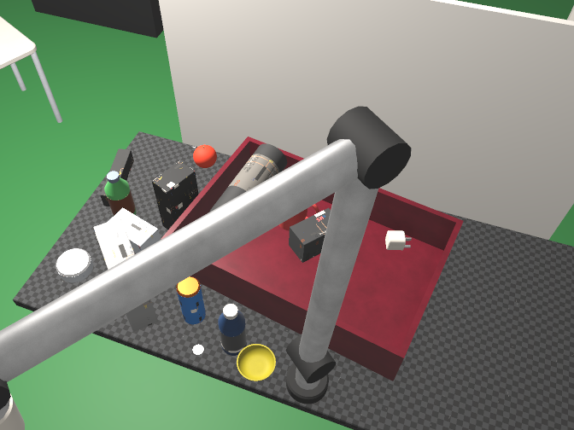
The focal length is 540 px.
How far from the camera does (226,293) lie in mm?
1294

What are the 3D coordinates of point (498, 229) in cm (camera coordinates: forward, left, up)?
(146.2, -55.6, -3.7)

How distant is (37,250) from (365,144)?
2089 mm

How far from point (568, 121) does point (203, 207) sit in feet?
3.203

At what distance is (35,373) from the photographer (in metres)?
1.985

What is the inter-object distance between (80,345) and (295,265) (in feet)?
3.721

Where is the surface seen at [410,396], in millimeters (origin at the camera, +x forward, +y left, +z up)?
(1173, -262, -387)

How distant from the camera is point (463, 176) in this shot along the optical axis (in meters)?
1.713

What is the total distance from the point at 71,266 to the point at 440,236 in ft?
3.005

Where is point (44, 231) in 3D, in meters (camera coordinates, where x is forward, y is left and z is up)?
(2.393, 1.087, -0.075)

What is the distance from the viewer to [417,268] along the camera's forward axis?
54.08 inches

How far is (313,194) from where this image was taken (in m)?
0.622

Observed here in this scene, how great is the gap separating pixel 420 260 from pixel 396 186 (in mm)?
500

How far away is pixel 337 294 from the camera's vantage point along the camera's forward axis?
0.857m

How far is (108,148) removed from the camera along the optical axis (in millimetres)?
2732

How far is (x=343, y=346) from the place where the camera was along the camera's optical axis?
46.90 inches

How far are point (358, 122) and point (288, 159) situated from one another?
2.692ft

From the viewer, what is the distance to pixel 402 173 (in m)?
1.788
